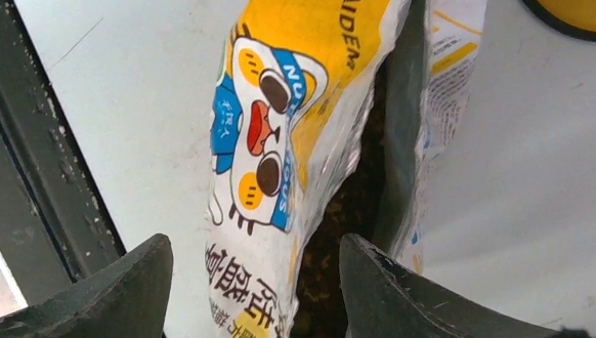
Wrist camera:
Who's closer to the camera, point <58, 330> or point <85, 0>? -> point <58, 330>
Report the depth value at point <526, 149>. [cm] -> Roughly 45 cm from the viewpoint.
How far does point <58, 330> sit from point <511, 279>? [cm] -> Best guess: 49 cm.
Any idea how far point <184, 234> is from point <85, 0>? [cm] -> I'd say 24 cm.
